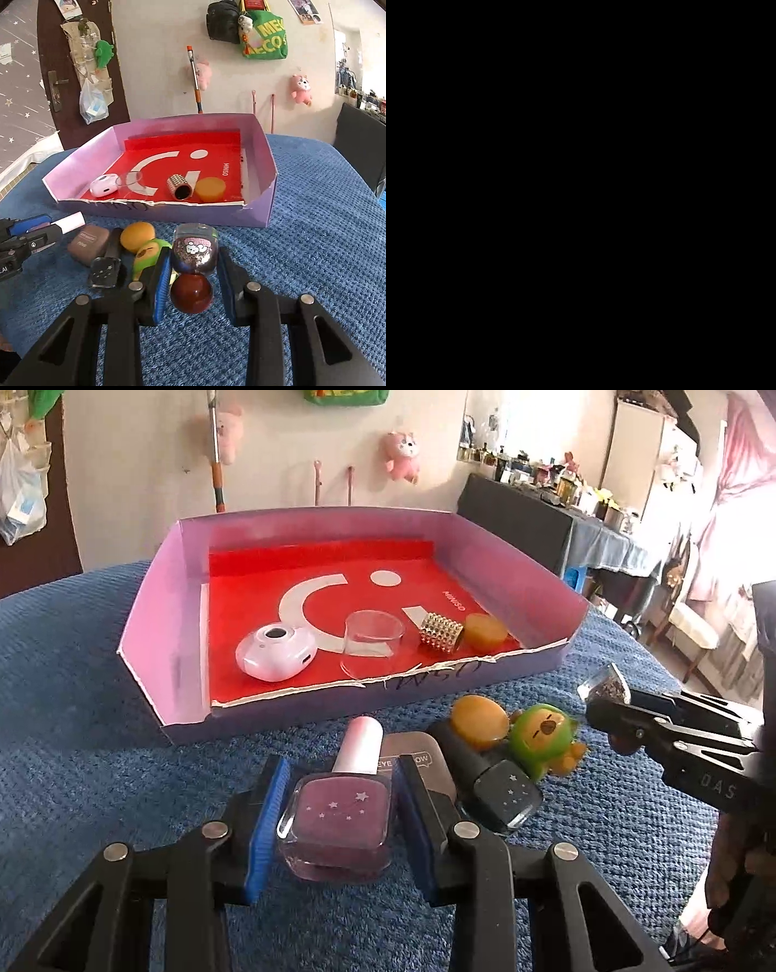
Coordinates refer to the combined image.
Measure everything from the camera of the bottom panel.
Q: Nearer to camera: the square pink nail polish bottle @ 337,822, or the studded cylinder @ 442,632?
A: the square pink nail polish bottle
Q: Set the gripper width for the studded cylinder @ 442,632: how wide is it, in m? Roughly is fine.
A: 0.03 m
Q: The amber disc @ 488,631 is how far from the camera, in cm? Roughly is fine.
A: 25 cm
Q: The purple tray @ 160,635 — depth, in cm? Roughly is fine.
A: 19 cm
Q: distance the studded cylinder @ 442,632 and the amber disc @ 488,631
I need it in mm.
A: 44 mm
